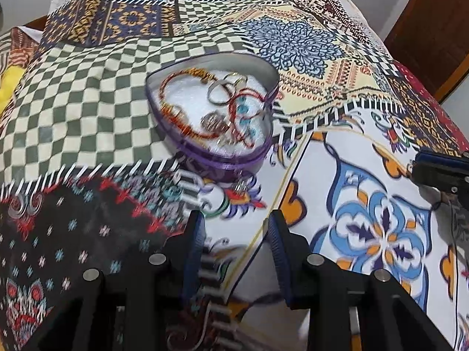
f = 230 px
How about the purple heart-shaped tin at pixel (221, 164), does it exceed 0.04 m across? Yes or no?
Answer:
yes
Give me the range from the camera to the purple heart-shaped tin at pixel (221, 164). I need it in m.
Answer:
0.132 m
